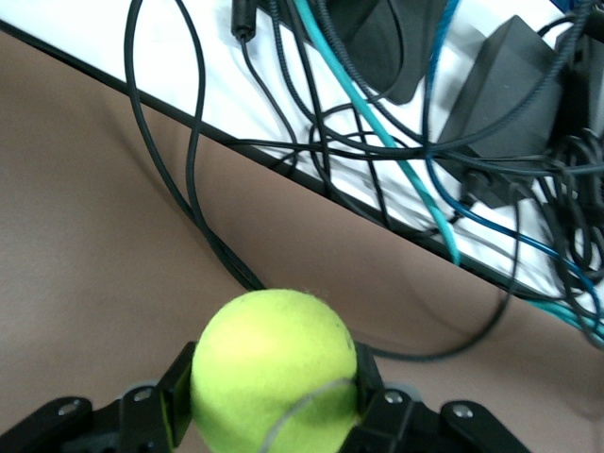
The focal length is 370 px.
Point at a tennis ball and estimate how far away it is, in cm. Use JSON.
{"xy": [274, 372], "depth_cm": 12.2}
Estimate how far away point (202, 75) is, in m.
0.246
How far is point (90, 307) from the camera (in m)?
0.186
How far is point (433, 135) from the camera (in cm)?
32.6
